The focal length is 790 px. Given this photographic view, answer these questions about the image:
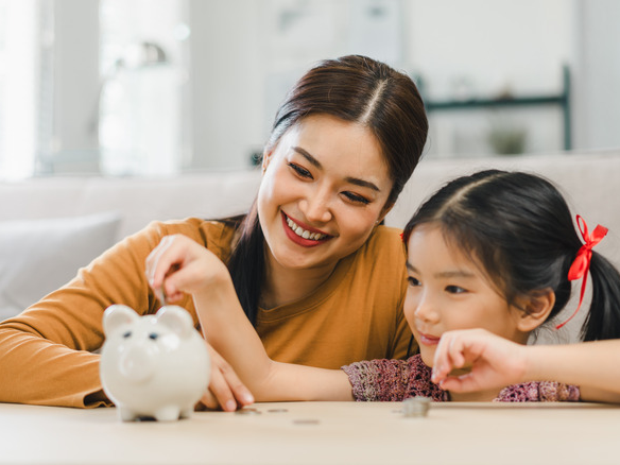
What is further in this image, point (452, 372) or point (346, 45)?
point (346, 45)

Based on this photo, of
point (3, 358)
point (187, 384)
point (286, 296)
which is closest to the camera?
point (187, 384)

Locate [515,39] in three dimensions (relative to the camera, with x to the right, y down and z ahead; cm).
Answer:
(120, -113, 463)

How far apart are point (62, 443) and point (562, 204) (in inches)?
30.5

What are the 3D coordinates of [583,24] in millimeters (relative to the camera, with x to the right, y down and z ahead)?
(1444, -1096, 4186)

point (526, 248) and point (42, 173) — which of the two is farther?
point (42, 173)

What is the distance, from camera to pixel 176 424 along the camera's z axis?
741mm

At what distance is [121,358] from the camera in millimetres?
740

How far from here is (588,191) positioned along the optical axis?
5.69ft

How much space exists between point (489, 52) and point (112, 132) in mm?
2242

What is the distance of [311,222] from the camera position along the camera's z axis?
3.90ft

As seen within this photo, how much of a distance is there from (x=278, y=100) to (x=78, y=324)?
380cm

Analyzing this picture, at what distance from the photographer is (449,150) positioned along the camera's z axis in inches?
184

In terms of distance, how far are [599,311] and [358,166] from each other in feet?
1.30

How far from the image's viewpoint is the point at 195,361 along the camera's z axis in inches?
30.0

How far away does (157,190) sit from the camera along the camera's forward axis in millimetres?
2003

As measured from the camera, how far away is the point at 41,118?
3342 millimetres

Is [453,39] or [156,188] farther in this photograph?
[453,39]

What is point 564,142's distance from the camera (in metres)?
4.50

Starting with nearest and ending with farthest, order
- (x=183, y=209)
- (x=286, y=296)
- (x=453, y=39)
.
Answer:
1. (x=286, y=296)
2. (x=183, y=209)
3. (x=453, y=39)

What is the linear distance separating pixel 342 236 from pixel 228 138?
3901 millimetres

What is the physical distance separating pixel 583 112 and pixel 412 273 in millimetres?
3540

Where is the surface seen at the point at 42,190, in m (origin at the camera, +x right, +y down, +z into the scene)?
(-0.72, -0.11, 2.13)
